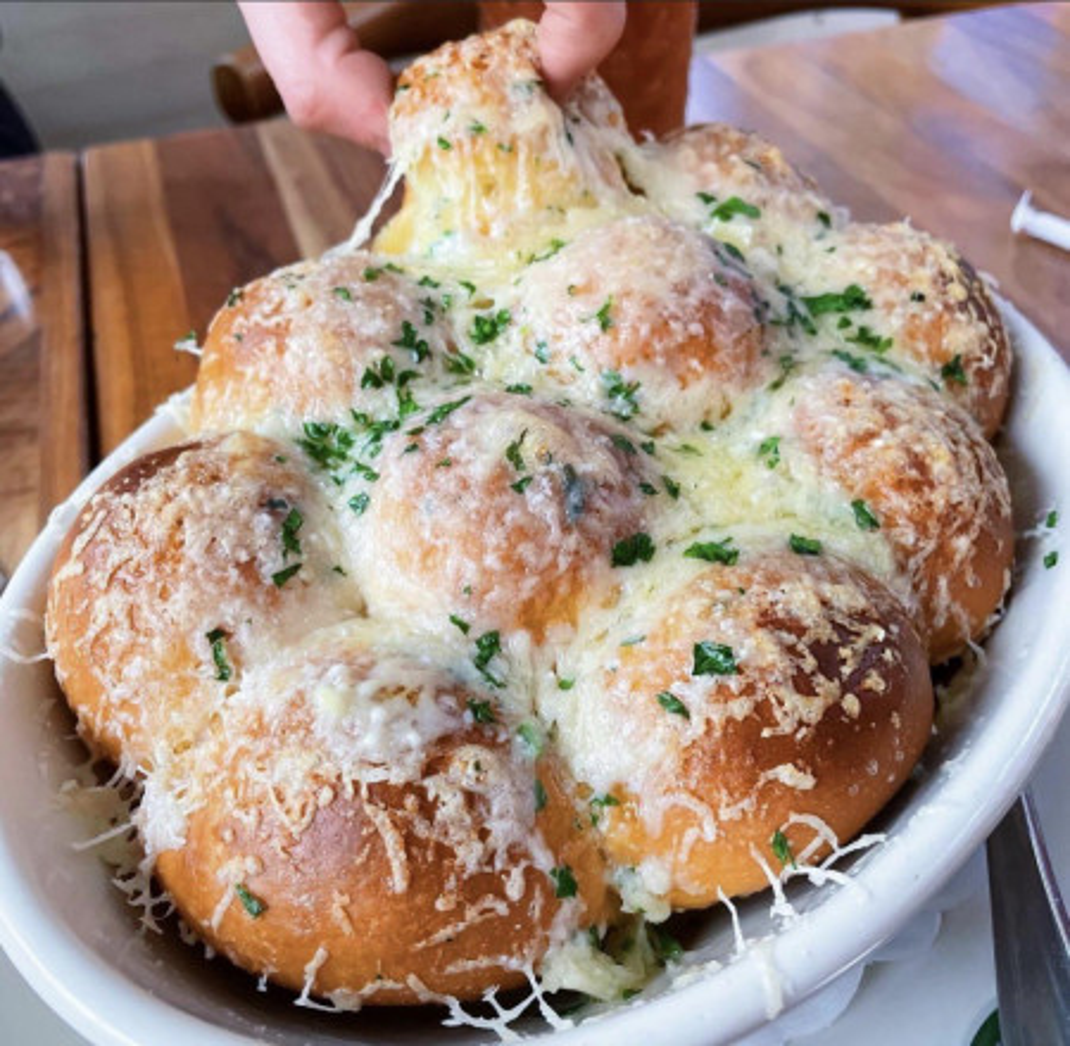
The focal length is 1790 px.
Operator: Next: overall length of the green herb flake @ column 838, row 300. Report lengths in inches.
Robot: 0.5
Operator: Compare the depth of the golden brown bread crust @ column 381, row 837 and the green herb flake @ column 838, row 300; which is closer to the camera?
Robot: golden brown bread crust
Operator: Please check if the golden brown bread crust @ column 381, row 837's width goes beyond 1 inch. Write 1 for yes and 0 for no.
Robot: 1
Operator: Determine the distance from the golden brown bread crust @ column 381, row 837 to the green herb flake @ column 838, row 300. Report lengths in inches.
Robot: 6.0
